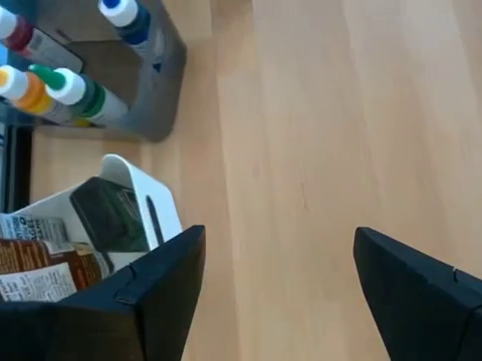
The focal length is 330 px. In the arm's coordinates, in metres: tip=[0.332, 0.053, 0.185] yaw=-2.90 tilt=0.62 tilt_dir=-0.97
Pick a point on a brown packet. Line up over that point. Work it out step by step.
Brown packet: pixel (20, 265)
Spot straight below the gripper: (313, 252)
Error right in the image ~ -0.226 m
Error up in the image ~ -0.012 m
Image right, in the arm's axes = (cos(yaw), sin(yaw)) = (cos(-2.90), sin(-2.90)) = (-0.971, -0.239)
Image up, in the arm's axes = (-sin(yaw), cos(yaw)) = (0.239, -0.971)
Move = error right * image right + error up * image up = -0.226 * (-0.971, -0.239) + (-0.012) * (0.239, -0.971) = (0.217, 0.066) m
New position = tip + move = (0.332, 0.053) + (0.217, 0.066) = (0.549, 0.119) m
Length of the move = sqrt(0.217**2 + 0.066**2) = 0.227 m
Lined up to begin with (within 0.02 m)? 0.227 >= 0.02, so no
